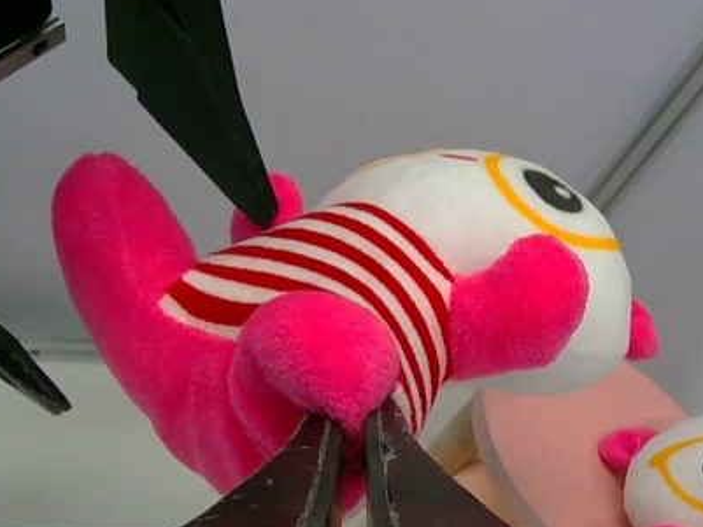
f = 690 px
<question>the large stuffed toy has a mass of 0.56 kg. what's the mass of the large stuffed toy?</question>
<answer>0.56 kg</answer>
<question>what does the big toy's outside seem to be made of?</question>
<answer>it looks like soft, fuzzy plush fabric.</answer>
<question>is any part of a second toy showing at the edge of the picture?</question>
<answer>yes, at the lower right</answer>
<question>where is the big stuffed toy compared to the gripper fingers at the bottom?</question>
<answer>one of its pink limbs is between the tips of the dark gripper fingers.</answer>
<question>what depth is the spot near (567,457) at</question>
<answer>38 centimetres.</answer>
